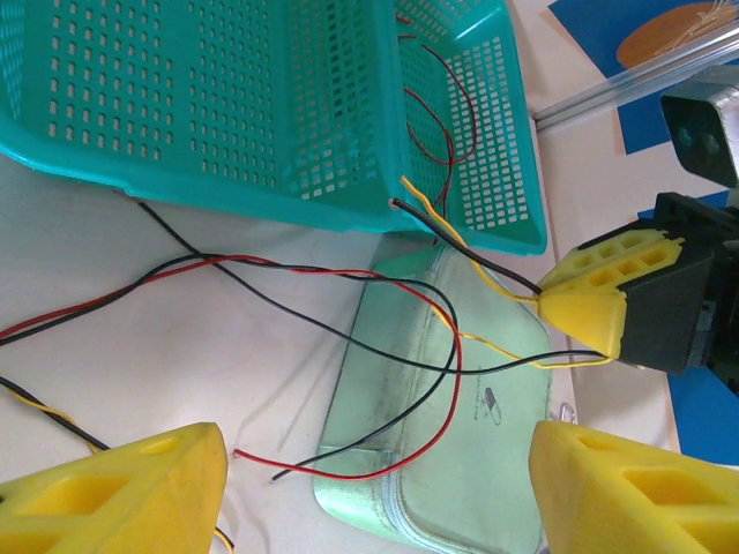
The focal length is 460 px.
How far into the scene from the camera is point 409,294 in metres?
0.40

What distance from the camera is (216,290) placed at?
341 mm

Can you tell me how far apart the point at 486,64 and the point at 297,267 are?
0.40m

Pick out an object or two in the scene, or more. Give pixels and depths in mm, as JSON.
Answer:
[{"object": "mint-green zipped fabric pouch", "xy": [462, 485], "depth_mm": 366}]

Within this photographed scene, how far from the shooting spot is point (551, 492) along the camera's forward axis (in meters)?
0.09

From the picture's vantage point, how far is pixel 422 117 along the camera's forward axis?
0.58 meters

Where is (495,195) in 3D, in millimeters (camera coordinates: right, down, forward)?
(158, -101, 571)

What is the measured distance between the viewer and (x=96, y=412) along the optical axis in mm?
271

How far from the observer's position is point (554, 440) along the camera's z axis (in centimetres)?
8.2

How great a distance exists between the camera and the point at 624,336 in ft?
0.65

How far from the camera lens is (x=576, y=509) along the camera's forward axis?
0.245ft

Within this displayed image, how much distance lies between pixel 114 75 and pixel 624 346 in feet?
1.16

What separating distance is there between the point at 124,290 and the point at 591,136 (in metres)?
0.87

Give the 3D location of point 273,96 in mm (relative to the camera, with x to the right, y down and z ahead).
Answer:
(-88, -163, 409)

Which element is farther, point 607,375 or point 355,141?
point 607,375

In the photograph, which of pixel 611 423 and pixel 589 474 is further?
pixel 611 423

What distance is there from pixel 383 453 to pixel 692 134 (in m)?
0.26

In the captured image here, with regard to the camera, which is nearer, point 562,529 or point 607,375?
point 562,529
